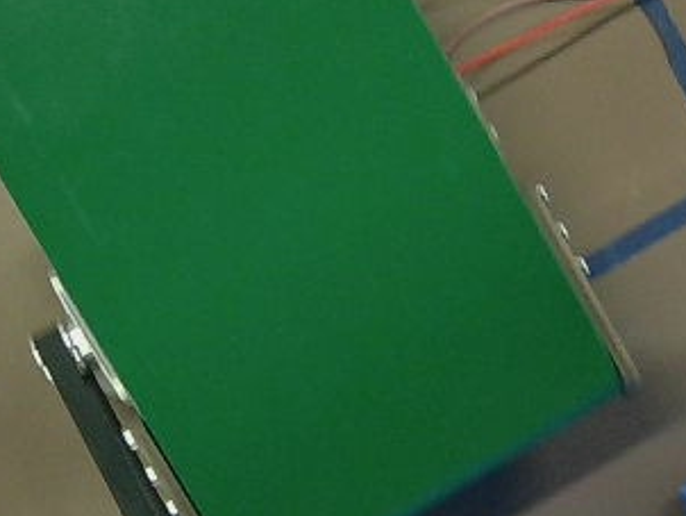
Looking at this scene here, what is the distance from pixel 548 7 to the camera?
43.0 cm

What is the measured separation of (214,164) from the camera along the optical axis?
350mm

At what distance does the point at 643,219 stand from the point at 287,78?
170 mm

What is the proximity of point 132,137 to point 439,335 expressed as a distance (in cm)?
12.2

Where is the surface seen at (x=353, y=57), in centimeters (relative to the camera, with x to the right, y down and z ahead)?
(0.3, -6.6, 35.1)

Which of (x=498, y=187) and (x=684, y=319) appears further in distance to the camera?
(x=684, y=319)

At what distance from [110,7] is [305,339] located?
0.127 meters

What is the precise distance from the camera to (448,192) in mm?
356

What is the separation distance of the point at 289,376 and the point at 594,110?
17.3 centimetres

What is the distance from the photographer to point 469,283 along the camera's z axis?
1.178 ft

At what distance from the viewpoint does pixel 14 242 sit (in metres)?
0.415

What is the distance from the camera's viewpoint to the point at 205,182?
35.0cm

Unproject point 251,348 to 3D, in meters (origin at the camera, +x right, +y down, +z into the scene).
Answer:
(-0.031, 0.031, 0.354)

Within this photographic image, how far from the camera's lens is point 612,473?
44.0cm

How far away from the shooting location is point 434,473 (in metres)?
0.362

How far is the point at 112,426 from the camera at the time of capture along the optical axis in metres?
0.367

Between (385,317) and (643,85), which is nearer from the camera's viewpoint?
(385,317)

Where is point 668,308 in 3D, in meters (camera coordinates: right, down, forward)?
(0.132, 0.020, 0.439)

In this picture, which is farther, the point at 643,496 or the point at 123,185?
the point at 643,496

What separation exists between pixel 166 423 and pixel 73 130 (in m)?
0.103

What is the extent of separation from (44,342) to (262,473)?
0.095 m
